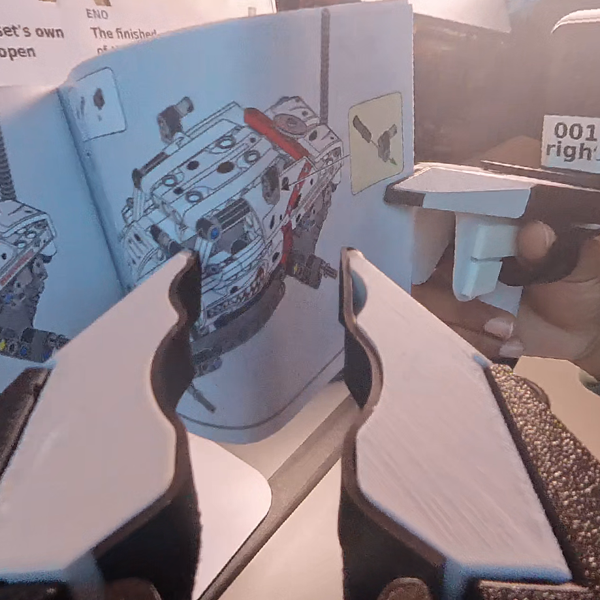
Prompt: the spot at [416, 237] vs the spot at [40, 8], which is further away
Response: the spot at [416, 237]

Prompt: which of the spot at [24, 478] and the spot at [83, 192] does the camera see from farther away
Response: the spot at [83, 192]

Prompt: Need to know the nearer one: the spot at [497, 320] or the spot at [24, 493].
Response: the spot at [24, 493]

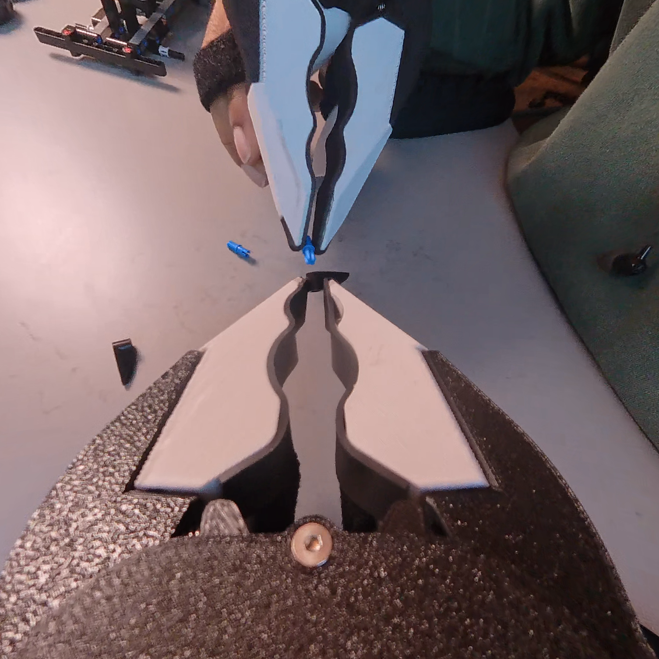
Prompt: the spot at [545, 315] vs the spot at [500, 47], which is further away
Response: the spot at [500, 47]

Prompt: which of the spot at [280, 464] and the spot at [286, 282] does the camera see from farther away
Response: the spot at [286, 282]

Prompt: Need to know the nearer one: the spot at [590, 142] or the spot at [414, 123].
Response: the spot at [590, 142]

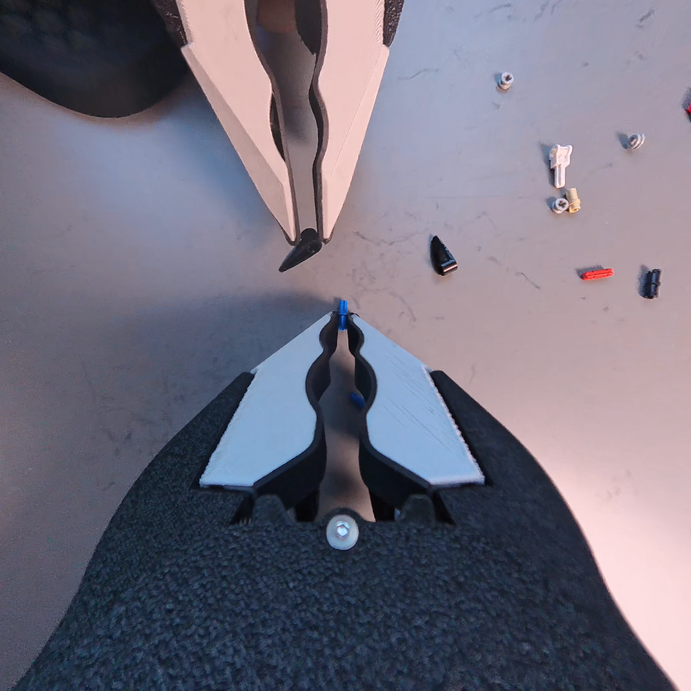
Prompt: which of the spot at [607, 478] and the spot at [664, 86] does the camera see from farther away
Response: the spot at [664, 86]

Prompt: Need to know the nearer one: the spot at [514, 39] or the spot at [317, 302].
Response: the spot at [317, 302]

